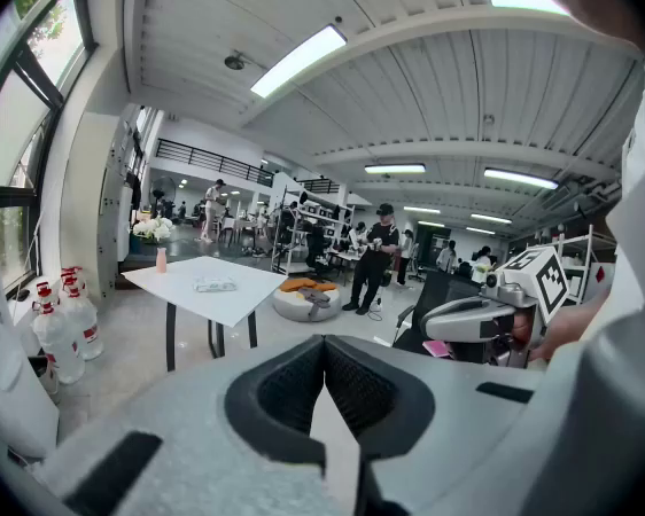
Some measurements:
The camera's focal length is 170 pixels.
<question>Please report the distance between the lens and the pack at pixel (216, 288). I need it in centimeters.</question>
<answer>Approximately 73.5 centimeters.</answer>
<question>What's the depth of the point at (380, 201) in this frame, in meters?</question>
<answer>Around 5.326 meters.</answer>
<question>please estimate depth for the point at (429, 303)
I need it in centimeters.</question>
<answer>Maybe 130.4 centimeters.</answer>
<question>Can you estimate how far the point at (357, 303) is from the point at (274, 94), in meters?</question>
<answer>Straight line: 3.201 meters.</answer>
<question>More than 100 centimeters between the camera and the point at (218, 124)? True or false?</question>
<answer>true</answer>
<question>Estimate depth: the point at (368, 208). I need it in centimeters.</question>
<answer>It's 525.1 centimeters away.</answer>
